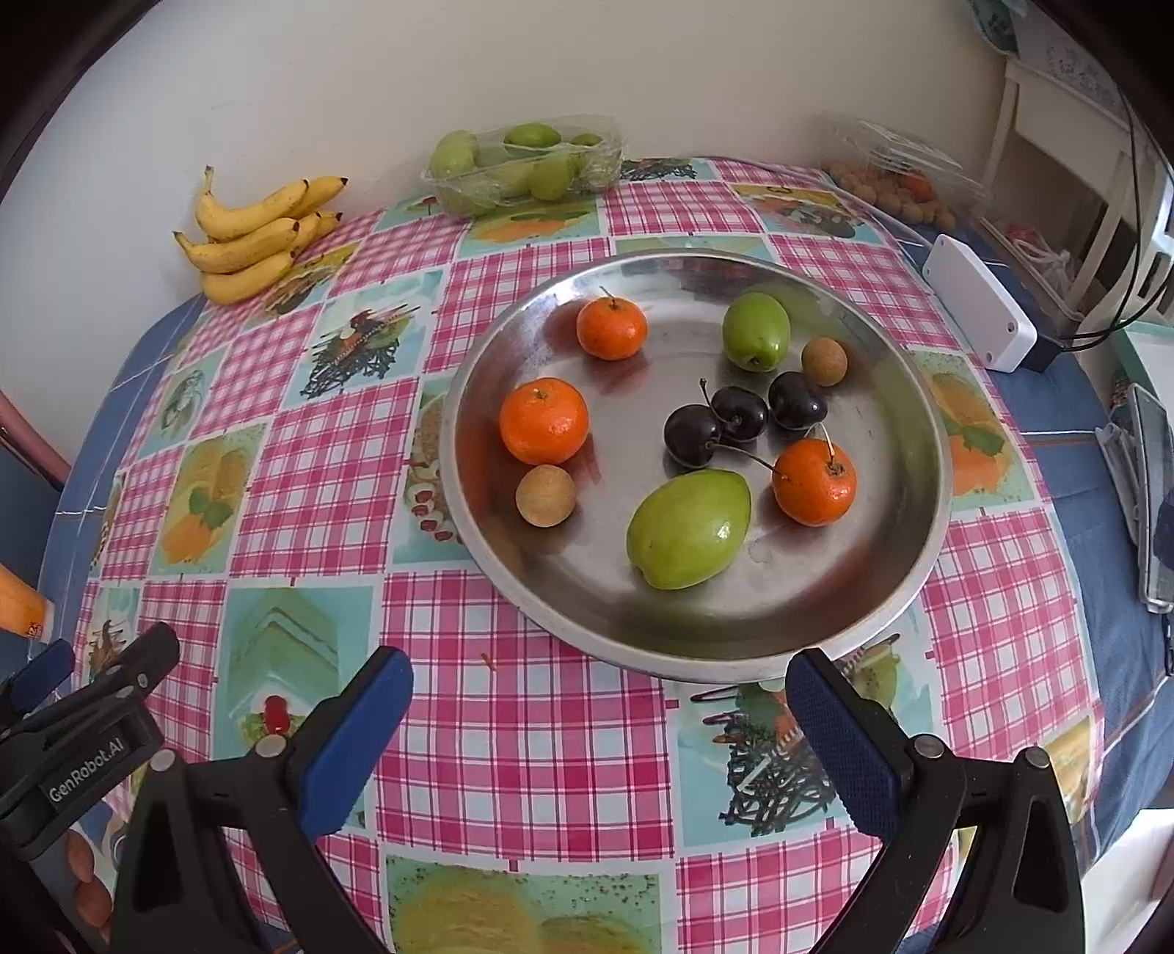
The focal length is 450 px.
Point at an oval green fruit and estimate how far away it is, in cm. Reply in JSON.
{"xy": [687, 531], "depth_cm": 15.5}
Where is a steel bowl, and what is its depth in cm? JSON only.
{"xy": [825, 588], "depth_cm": 17.1}
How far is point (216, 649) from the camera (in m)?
0.18
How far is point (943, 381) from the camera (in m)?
0.22
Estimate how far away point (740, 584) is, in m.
0.18
